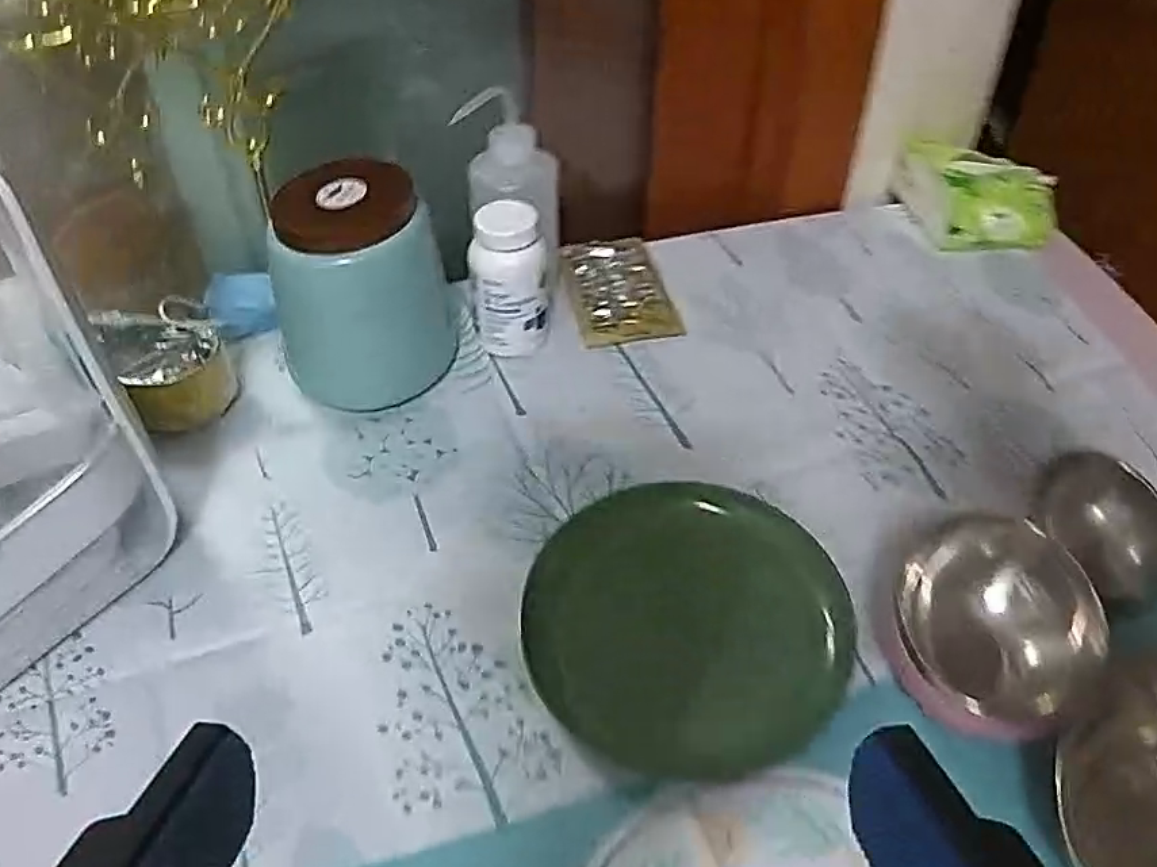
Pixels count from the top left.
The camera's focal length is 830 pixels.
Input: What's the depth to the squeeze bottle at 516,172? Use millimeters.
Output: ~508 mm
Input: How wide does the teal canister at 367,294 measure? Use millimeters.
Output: ~101 mm
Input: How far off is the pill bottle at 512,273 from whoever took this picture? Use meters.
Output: ~0.500 m
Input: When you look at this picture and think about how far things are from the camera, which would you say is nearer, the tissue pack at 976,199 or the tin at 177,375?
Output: The tin
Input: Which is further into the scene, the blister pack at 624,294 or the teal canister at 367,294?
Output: The blister pack
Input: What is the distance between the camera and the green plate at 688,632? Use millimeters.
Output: ~434 mm
